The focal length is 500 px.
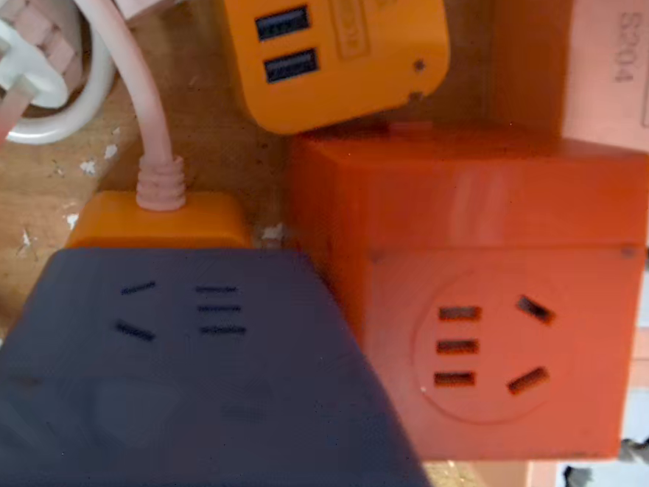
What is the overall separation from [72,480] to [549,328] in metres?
0.095

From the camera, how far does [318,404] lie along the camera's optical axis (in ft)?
0.233

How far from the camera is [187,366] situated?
72 millimetres

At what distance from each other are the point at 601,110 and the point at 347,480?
114mm

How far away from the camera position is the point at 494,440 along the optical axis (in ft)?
0.398

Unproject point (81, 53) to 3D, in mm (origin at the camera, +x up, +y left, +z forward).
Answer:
(50, 67, 122)

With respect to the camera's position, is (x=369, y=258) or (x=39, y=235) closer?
(x=369, y=258)

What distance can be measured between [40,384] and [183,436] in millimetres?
21

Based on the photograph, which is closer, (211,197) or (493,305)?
(493,305)

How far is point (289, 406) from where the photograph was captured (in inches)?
2.73

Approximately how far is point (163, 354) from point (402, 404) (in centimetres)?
5.6

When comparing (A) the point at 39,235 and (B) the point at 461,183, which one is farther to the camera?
(A) the point at 39,235

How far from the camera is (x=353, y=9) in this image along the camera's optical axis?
11.7 cm

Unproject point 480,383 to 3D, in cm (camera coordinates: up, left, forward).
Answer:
(-2.5, -2.9, 11.7)

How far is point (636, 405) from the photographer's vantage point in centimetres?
16.6

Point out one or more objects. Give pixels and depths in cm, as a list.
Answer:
- plug (179, 413): 6.4 cm
- red cube socket (485, 292): 11.2 cm

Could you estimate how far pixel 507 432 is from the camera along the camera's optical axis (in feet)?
0.399

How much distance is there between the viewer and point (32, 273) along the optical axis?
143mm
